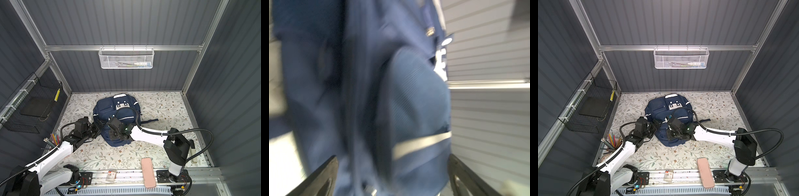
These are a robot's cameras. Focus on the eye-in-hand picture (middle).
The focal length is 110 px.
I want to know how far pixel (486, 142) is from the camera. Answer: 26.0 in
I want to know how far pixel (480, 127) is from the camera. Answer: 27.5 in
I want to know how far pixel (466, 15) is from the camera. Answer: 17.4 in
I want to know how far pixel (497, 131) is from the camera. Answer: 25.8 in
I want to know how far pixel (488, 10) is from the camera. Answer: 16.2 in
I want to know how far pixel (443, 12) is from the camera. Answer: 17.7 in
